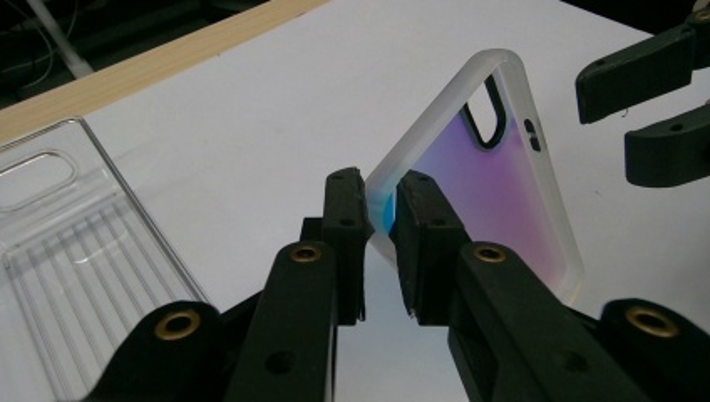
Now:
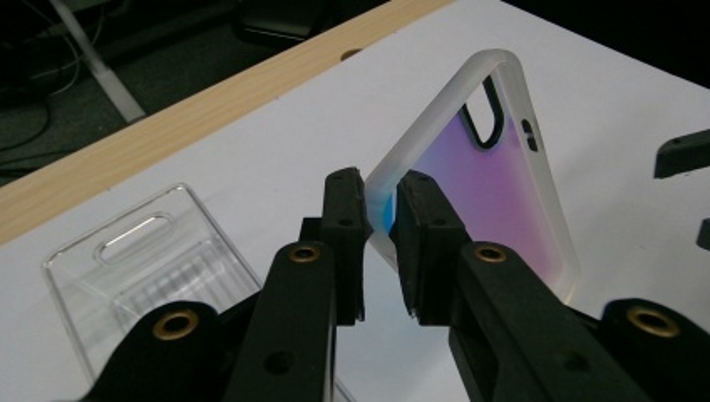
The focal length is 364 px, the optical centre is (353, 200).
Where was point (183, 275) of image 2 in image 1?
[91, 227]
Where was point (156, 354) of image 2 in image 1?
on the gripper
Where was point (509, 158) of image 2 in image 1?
moved
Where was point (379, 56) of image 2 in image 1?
[332, 15]
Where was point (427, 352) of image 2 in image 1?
hidden
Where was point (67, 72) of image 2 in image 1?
[41, 65]
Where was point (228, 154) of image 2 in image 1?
[159, 108]
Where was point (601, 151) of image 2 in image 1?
[560, 102]
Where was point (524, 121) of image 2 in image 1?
on the gripper
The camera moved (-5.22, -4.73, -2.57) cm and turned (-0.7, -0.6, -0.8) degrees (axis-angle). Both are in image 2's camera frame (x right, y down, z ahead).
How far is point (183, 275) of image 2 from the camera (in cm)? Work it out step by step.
Match in image 1: (91, 227)
Lens distortion: small
Corrected for the turn = (91, 227) rotated by (0.7, 0.6, 0.8) degrees = (97, 219)
Disparity in x = 97 - 183 = -86 px
Pixels from centre = 97 - 353 = -256 px
Depth = (focal length × move right - pixels from centre × move ahead) / disparity = (364 × (-5.22) - (-256) × (-2.57)) / (-86) = (-1900.08 - 657.92) / (-86) = -2558 / (-86) = 29.7 cm
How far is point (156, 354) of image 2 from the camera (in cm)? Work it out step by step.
Match in image 1: it moves with the camera, so can't triangulate
Depth ≈ 5.4 cm
